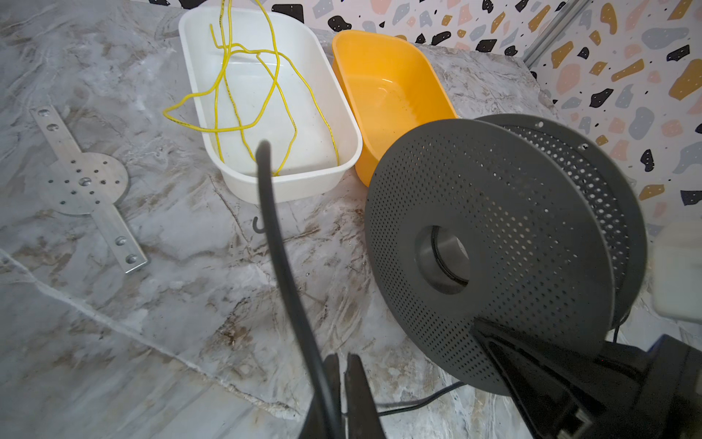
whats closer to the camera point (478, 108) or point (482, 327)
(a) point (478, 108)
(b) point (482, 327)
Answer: (b)
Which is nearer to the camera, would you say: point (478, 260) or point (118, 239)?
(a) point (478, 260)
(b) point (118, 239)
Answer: (a)
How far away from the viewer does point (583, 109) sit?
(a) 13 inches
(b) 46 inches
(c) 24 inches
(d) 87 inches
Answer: (c)
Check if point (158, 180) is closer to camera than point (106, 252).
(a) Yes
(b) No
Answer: (b)
